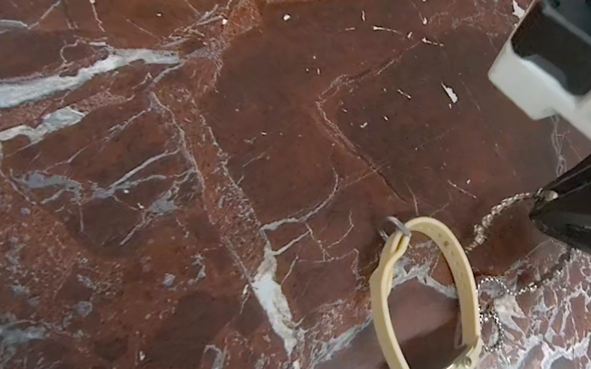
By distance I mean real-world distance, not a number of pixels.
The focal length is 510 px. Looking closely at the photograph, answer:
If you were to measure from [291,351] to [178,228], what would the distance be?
6.9cm

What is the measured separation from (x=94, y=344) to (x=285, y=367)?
0.236ft

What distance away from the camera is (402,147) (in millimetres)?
263

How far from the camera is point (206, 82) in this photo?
256 millimetres

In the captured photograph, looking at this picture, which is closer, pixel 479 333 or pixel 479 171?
pixel 479 333

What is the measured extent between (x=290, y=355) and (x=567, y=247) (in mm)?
160

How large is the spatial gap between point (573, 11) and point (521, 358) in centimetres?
17.4

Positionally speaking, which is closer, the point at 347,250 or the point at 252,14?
the point at 347,250

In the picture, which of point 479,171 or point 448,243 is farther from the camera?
point 479,171

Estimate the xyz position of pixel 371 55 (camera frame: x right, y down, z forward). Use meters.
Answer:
(0.043, -0.066, 0.275)

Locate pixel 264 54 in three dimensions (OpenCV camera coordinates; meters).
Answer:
(-0.013, -0.061, 0.264)

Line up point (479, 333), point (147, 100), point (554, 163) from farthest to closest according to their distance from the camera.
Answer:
point (554, 163) → point (147, 100) → point (479, 333)

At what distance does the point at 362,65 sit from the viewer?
0.272 m

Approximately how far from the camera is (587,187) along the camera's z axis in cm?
20.3

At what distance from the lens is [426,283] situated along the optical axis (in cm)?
24.7

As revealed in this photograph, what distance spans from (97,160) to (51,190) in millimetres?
19

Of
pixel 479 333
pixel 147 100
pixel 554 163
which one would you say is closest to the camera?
pixel 479 333

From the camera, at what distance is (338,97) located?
264 mm

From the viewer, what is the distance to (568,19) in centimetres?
13.6

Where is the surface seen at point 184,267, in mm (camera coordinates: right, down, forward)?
(-42, 32, 234)

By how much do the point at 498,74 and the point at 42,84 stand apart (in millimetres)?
188

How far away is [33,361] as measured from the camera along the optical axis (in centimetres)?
21.9

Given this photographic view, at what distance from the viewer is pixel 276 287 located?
23.7 cm
